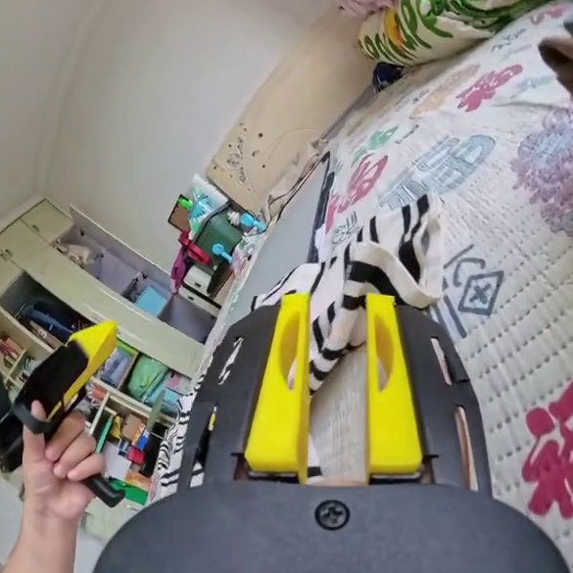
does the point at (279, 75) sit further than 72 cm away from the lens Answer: yes
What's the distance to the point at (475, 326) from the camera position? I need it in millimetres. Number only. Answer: 139
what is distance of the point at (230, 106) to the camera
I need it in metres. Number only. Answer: 1.985
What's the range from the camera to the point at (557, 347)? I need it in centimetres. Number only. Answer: 8.7
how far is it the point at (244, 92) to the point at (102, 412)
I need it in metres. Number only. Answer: 2.984
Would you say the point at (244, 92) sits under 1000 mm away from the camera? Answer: no
